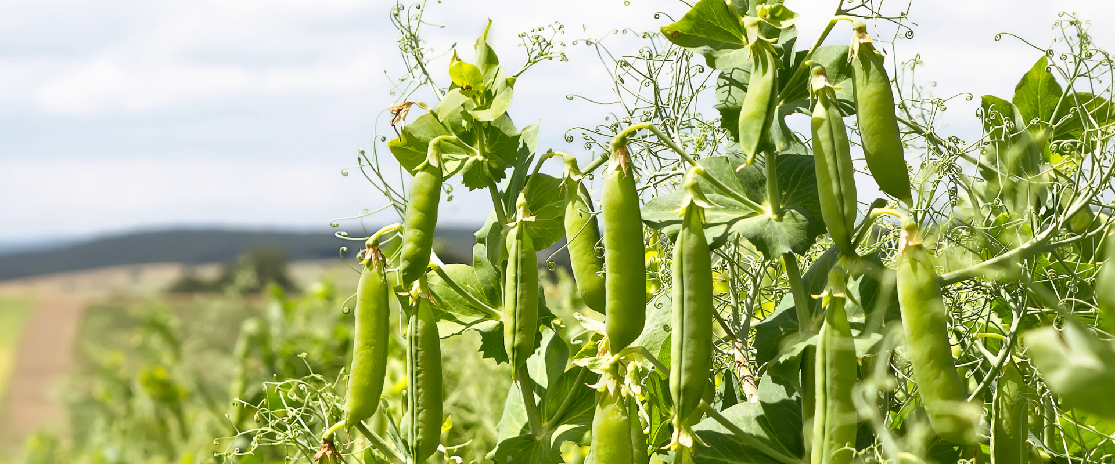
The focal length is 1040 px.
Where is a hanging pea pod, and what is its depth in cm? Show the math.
Location: (690, 312)
Edge pixels: (686, 445), (695, 167)
Size in the image = sqrt((695 - 686)^2 + (445 - 167)^2) = 278 px
Real size ≈ 8.3 cm
Distance from the camera = focal length * real size / size in the image = 1040 * 8.3 / 278 = 31.1 cm
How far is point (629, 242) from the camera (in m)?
0.317
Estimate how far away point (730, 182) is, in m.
0.359
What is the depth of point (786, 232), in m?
0.332
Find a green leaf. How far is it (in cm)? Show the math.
Location: (743, 215)
Edge pixels: (642, 208), (819, 206)
Size in the image = sqrt((819 - 642)^2 + (208 - 206)^2) = 177 px
Real size ≈ 5.9 cm
Distance from the camera = focal length * real size / size in the image = 1040 * 5.9 / 177 = 34.7 cm
